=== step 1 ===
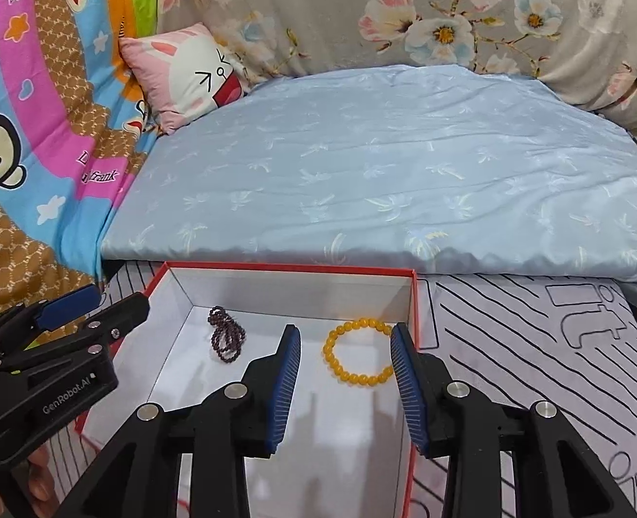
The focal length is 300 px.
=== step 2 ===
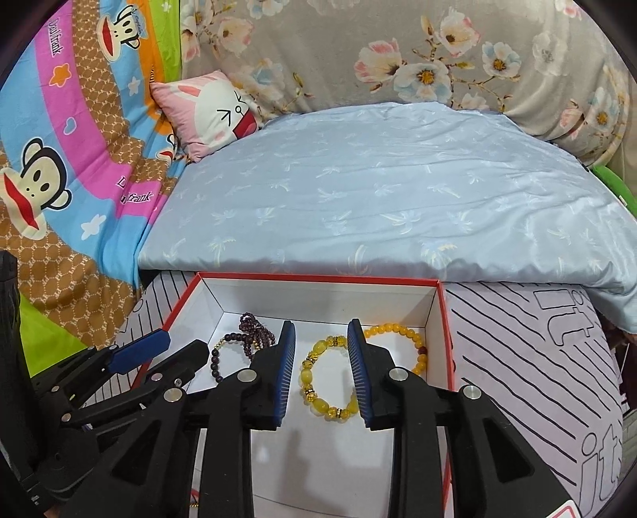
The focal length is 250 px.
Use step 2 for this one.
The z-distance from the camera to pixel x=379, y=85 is seventy-two centimetres.
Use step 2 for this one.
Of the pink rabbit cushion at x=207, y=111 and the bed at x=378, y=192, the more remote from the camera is the pink rabbit cushion.
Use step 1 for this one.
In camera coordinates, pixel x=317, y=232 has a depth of thirty-one centimetres.
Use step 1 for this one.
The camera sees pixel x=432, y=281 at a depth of twenty-eight centimetres.
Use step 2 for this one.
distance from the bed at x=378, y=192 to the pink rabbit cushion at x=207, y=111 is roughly sixty-eight centimetres
